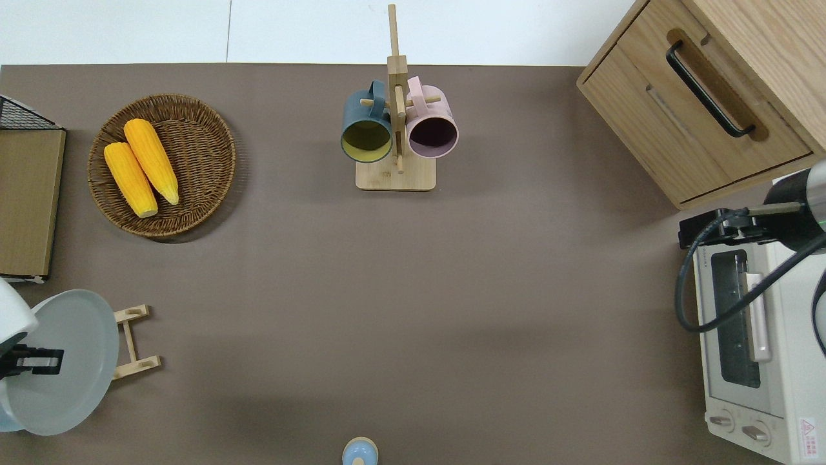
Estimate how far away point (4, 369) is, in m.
0.421
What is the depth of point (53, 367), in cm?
46.8
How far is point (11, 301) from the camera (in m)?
0.381
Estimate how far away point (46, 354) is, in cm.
47.5
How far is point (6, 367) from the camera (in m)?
0.422
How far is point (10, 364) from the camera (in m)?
0.428
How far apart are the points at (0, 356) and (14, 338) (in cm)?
6.2
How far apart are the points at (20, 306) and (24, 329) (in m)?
0.020
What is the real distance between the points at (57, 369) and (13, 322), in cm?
12.2
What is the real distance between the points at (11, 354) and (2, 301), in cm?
8.9
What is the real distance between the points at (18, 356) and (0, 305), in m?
0.098
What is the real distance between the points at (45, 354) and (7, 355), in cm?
5.2
